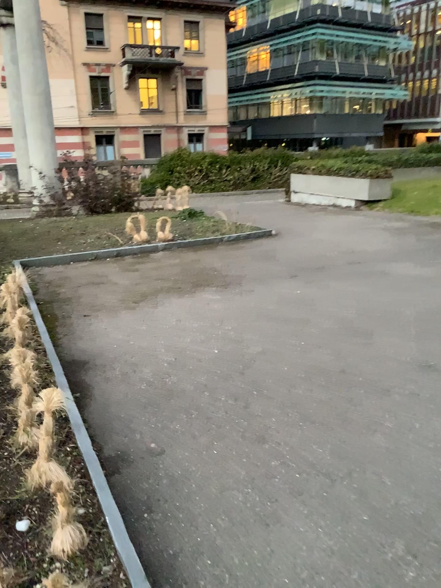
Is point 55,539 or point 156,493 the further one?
point 156,493

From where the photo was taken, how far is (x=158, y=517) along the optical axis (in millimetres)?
1952

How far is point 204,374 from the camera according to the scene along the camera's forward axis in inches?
122

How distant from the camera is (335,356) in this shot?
10.8 feet

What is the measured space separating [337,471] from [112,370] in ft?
5.31

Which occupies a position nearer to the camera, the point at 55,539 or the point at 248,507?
the point at 55,539

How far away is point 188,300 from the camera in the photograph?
175 inches

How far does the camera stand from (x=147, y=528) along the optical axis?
190cm

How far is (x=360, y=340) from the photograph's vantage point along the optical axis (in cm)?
351

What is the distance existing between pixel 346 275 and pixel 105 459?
3367 millimetres

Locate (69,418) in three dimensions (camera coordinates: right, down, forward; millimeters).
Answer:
(-706, 612, 2285)

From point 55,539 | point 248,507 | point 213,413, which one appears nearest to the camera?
point 55,539

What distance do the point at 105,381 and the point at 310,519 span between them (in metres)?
1.59

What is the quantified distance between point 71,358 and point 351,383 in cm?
187

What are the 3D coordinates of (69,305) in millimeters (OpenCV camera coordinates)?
(-1362, 162, 4406)

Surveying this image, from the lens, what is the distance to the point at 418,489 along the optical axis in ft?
6.73

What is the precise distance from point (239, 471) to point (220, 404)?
22.9 inches

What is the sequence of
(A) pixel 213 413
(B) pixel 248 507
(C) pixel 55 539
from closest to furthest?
(C) pixel 55 539 < (B) pixel 248 507 < (A) pixel 213 413

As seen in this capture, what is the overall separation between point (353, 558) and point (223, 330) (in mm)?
2170

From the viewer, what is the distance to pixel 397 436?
240 cm

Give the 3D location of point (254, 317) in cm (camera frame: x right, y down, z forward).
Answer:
(29, 24, 400)

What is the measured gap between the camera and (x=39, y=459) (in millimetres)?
2090
